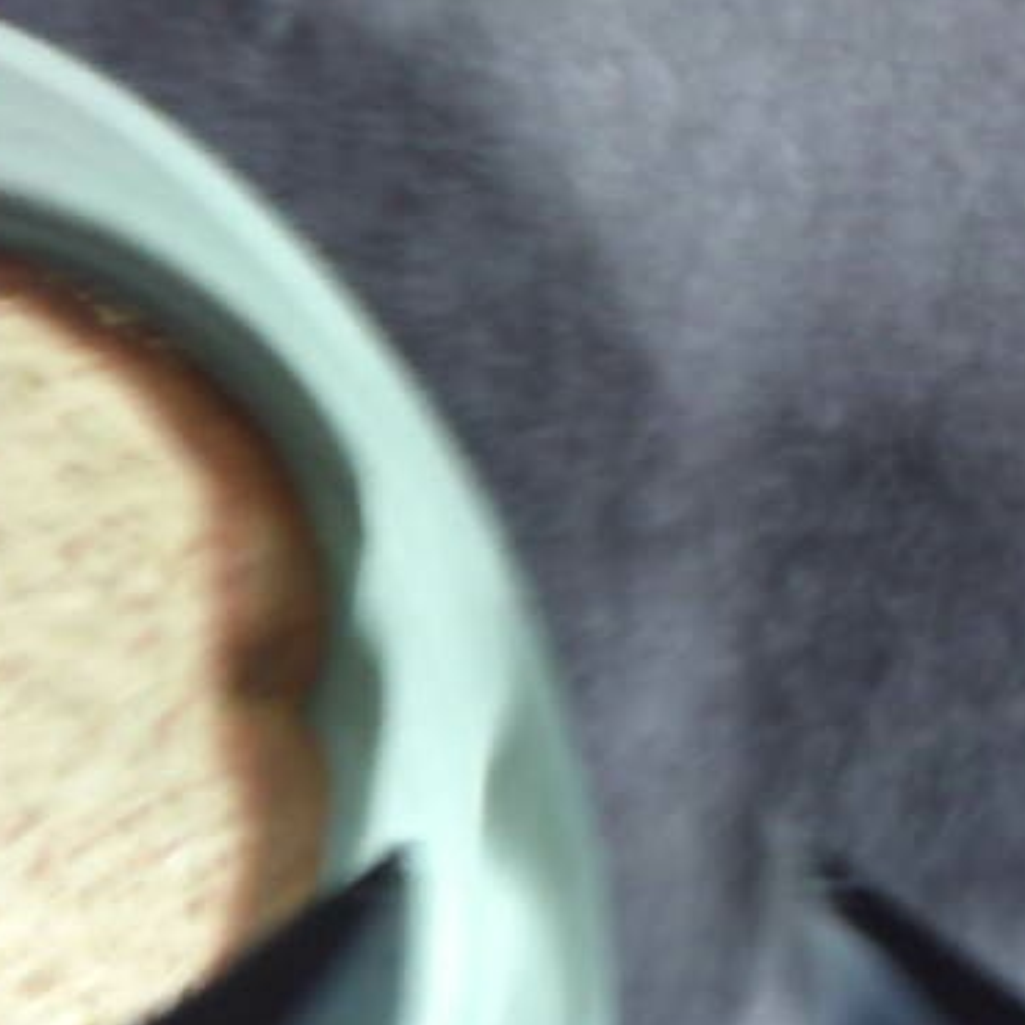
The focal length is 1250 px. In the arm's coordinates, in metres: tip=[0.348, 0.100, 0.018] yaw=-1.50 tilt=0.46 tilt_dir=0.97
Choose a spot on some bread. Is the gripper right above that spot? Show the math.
Bread: pixel (12, 624)
Spot straight below the gripper: (631, 852)
Error right in the picture ≈ -0.067 m
Error up in the picture ≈ 0.025 m
Picture right, in the arm's axes = (cos(yaw), sin(yaw)) = (cos(-1.50), sin(-1.50)) = (0.071, -0.997)
Picture up, in the arm's axes = (-sin(yaw), cos(yaw)) = (0.997, 0.071)
Move = error right × picture right + error up × picture up = -0.067 × (0.071, -0.997) + 0.025 × (0.997, 0.071) = (0.020, 0.069) m
Target = tip + move = (0.348, 0.100) + (0.020, 0.069) = (0.368, 0.169) m
Distance to move = √(0.020² + 0.069²) = 0.072 m
Lined up (within 0.02 m)? 0.072 ≥ 0.02, so no
